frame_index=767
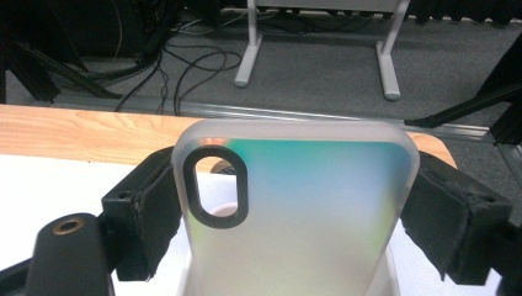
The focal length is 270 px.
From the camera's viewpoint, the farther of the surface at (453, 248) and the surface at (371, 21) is the surface at (371, 21).
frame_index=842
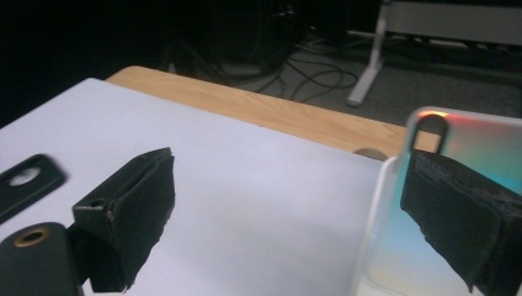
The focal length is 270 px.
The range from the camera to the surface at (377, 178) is 11.7 inches.
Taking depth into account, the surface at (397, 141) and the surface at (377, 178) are 3.6 inches apart.
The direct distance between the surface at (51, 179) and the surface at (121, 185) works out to 13.7 inches.
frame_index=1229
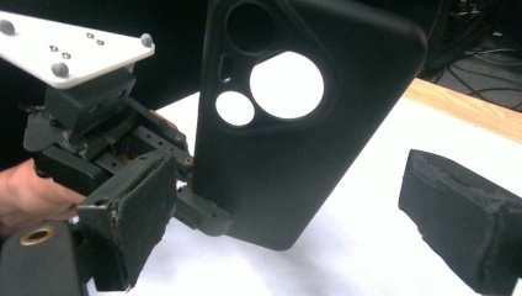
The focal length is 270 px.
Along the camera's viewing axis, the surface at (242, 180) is 6.7 inches out.
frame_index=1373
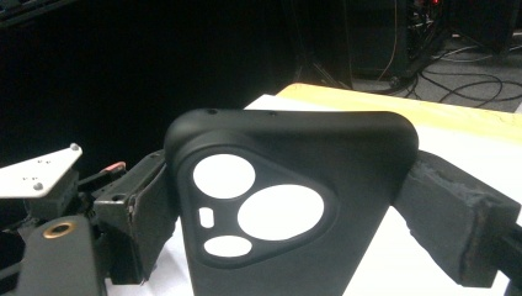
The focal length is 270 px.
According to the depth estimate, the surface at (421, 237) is 3.1 inches from the camera.
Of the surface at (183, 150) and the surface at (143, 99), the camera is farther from the surface at (143, 99).
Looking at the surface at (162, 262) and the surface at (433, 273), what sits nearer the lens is the surface at (433, 273).
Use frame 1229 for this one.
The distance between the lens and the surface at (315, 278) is 9.9 inches.
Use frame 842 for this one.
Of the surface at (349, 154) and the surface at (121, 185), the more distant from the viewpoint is the surface at (349, 154).
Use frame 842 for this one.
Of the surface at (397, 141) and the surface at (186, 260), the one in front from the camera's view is the surface at (186, 260).
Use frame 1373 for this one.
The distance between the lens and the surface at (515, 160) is 11.9 inches.
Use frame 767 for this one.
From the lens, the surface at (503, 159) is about 42.3 inches away.
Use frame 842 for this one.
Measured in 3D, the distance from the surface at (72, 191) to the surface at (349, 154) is 13.6 inches.
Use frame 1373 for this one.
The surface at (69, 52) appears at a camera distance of 31.8 inches.
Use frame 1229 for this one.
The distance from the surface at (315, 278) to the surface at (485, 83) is 66.3 inches.
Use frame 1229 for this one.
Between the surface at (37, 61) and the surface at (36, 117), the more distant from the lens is the surface at (36, 117).
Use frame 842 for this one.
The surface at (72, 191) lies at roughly 12.9 inches from the camera.
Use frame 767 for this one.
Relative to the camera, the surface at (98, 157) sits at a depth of 12.4 inches.
